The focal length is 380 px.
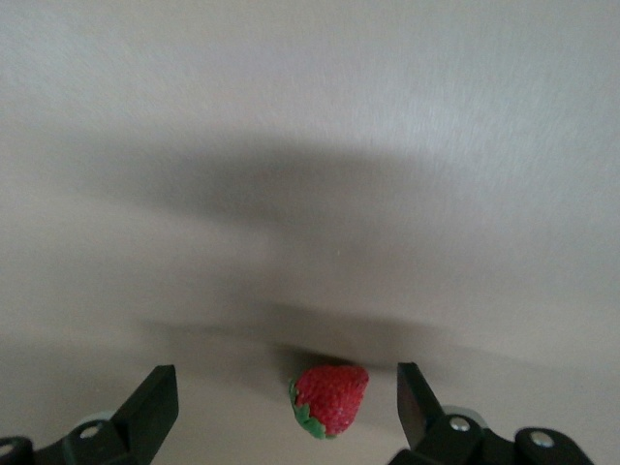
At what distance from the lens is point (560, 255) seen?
0.526ft

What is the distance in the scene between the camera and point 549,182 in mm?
154

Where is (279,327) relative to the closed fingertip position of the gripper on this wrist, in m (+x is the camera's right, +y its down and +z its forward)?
(-0.006, -0.013, 0.022)

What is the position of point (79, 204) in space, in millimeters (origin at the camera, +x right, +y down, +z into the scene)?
(-117, -15, 186)

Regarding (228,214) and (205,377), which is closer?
(228,214)

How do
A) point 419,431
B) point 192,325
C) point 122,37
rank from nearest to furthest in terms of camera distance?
point 419,431
point 122,37
point 192,325

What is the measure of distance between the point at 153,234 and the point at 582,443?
22.9cm

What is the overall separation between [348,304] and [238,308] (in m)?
0.054

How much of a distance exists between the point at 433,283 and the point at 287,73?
11.3 cm

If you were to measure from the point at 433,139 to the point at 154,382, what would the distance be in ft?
0.471

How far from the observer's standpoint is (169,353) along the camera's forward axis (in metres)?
0.198

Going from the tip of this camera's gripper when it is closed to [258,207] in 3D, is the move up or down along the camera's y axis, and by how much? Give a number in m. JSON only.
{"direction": "up", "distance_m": 0.072}

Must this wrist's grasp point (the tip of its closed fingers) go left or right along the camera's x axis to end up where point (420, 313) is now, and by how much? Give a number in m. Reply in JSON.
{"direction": "right", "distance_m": 0.061}

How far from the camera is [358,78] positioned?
0.511 ft

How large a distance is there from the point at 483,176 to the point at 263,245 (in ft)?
0.336

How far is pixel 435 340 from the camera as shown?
6.93 inches

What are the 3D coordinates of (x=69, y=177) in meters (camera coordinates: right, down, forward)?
(-0.121, -0.028, 0.184)

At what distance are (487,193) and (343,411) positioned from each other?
11.4 cm

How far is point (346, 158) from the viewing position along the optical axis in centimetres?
16.4

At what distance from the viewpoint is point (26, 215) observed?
0.629 ft

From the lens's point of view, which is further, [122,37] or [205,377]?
[205,377]

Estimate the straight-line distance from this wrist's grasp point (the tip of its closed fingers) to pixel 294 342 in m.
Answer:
0.024

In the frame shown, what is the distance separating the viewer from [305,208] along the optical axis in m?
0.172

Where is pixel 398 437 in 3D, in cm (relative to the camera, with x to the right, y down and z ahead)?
(4.4, 10.4, 19.0)

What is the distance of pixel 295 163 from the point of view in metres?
0.168

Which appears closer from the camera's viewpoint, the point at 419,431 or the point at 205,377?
the point at 419,431

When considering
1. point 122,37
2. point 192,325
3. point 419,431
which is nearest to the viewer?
point 419,431
